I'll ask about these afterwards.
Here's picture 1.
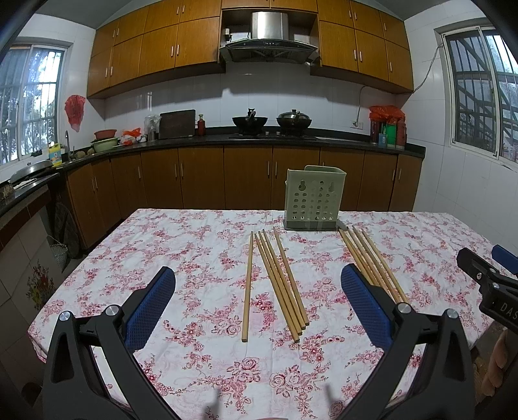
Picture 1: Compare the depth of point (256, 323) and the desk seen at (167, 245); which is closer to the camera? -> Going with point (256, 323).
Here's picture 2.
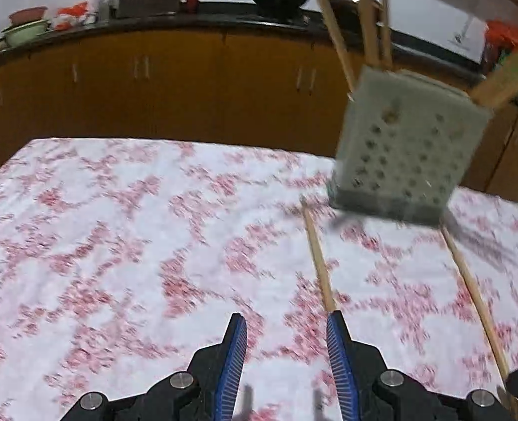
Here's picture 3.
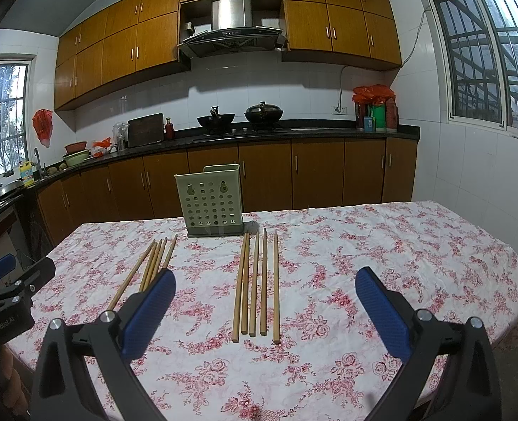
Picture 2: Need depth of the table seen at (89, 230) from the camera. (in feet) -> That's 0.8 feet.
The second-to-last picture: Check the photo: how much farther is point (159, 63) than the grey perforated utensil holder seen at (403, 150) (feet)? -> by 3.3 feet
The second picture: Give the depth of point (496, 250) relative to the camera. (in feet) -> Looks like 0.9 feet.
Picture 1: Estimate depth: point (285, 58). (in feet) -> I'd say 5.1 feet.
